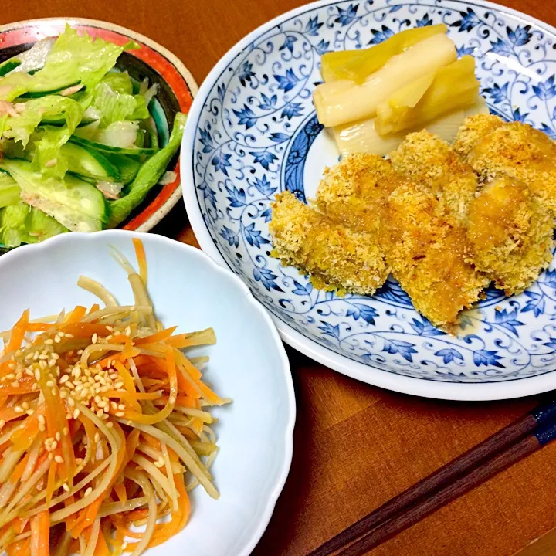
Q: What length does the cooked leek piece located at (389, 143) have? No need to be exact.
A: Somewhere around 7 centimetres.
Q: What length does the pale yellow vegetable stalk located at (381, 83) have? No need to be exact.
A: Somewhere around 7 centimetres.
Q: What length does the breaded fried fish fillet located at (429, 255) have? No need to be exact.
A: Somewhere around 6 centimetres.
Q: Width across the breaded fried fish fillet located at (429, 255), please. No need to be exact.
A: I'd estimate 3 centimetres.
